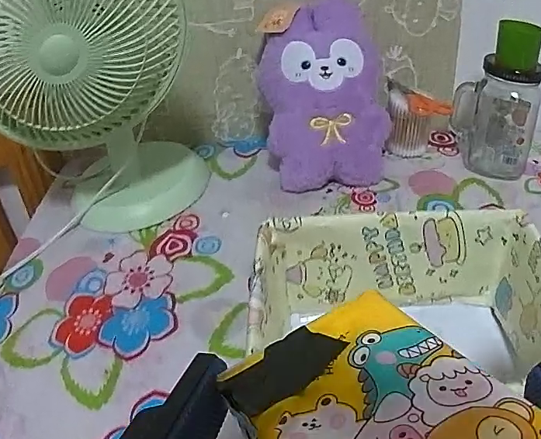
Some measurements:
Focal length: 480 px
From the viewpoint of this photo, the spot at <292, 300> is 14.3 in away.
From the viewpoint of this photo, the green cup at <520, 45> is 17.2 in away.
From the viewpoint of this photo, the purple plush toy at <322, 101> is 19.5 in away.
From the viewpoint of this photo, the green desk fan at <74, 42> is 13.5 in away.
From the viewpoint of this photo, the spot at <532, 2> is 20.6 in away.
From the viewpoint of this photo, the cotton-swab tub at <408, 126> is 21.8 in away.
